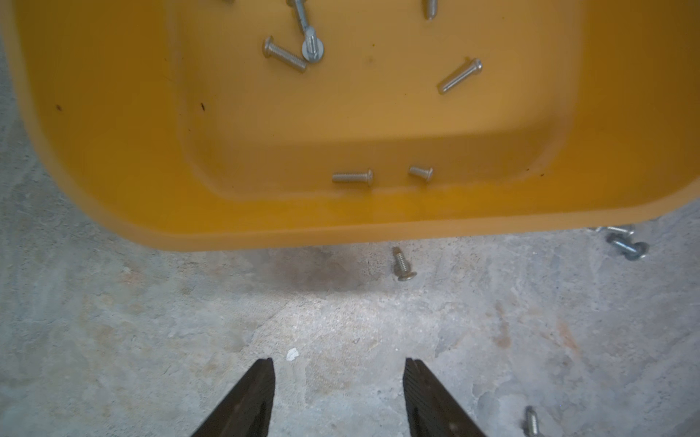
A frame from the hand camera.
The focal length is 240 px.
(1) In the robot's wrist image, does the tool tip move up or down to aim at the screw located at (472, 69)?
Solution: up
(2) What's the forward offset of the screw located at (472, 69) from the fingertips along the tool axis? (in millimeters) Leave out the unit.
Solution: 90
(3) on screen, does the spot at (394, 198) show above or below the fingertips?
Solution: above
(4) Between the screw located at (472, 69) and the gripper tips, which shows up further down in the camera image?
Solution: the gripper tips
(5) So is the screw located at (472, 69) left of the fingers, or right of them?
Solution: right
